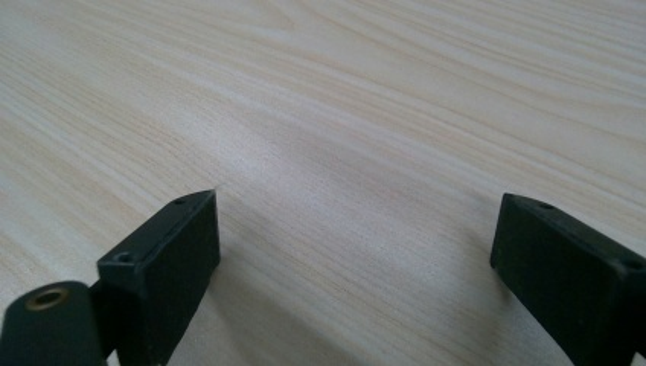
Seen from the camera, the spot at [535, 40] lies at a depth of 150 millimeters.
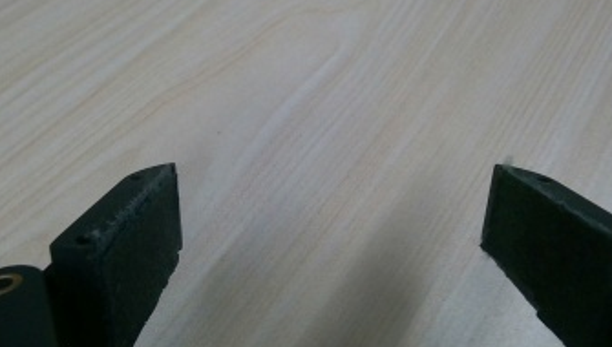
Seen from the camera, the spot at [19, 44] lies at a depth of 157 millimeters.
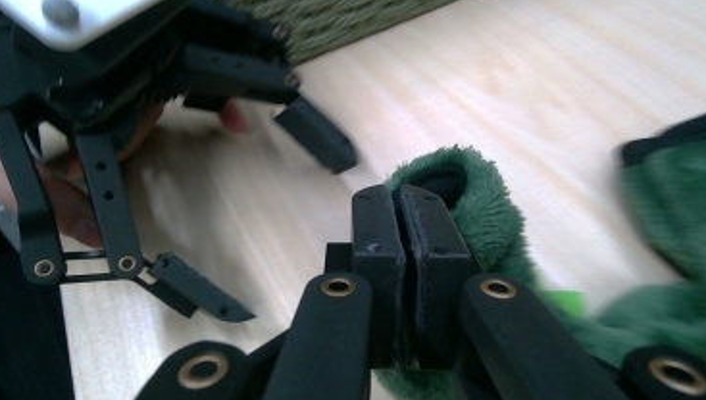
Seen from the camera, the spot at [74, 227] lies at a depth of 147 millimeters.
